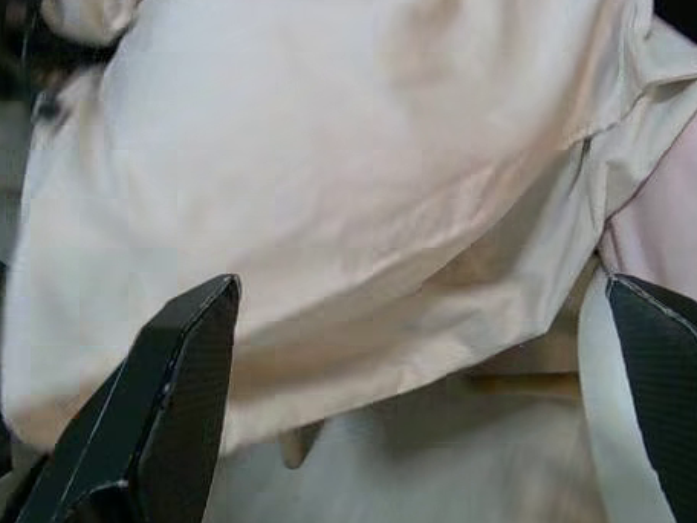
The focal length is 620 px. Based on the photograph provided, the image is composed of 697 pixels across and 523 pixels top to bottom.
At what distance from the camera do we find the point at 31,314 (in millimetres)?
230

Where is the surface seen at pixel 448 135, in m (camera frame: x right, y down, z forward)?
(0.043, -0.054, 0.261)

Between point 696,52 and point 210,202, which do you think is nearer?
point 210,202

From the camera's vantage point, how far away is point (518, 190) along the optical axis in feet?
0.940

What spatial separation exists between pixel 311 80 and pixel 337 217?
2.34 inches

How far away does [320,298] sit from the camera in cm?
25.0

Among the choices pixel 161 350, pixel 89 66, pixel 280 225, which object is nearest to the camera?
pixel 161 350

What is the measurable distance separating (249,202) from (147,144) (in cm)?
5.1

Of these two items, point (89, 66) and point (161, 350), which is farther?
point (89, 66)

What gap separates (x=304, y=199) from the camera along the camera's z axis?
0.795ft

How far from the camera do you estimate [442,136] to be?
0.849 ft

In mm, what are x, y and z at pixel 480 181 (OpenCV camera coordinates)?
(58, -35, 267)

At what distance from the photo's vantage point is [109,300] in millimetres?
239

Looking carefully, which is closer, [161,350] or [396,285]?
[161,350]

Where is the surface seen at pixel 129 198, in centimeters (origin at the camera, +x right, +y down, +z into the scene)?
(-8.6, -2.5, 24.6)

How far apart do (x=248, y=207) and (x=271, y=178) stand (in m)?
0.014

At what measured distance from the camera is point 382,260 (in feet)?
0.831

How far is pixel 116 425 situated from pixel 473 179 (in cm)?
21.4

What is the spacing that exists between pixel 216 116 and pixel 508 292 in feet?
0.563

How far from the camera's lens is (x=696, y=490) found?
86 mm

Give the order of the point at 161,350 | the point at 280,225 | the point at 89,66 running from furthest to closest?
the point at 89,66 → the point at 280,225 → the point at 161,350

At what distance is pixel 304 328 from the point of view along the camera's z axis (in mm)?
261

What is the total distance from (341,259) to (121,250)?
0.085 metres
